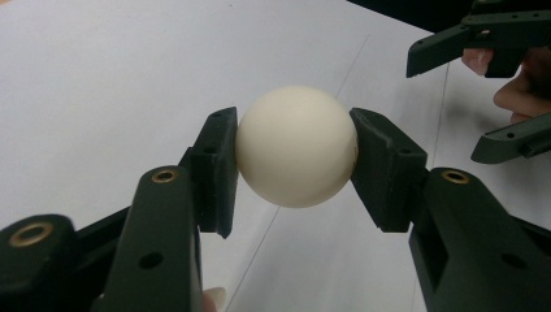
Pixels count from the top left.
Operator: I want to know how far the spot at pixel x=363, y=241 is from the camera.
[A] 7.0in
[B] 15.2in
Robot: A
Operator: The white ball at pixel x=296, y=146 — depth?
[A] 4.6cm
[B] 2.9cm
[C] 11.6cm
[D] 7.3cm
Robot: D
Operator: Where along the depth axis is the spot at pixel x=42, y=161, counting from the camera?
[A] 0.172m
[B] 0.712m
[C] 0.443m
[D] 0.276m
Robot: A
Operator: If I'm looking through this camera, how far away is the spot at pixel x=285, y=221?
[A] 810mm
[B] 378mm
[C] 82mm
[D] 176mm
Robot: D
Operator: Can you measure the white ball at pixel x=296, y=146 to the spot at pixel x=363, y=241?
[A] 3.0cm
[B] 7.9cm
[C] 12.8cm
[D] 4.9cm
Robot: C
